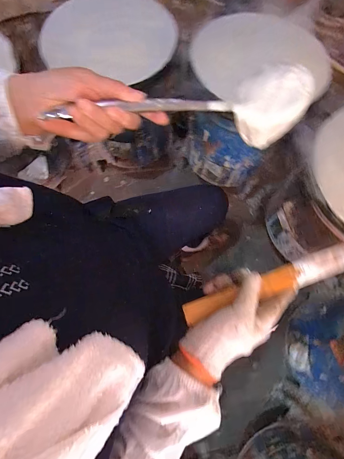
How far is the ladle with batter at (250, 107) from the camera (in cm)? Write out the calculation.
Opposite edges: (43, 118), (305, 68)
Real span ≈ 37.2 cm
Span in pixels = √((305 − 43)² + (118 − 68)²) = 267 px
Focal length ≈ 250 px
Depth = focal length × real span ÷ span in pixels = 250 × 37.2 ÷ 267 = 34.8 cm
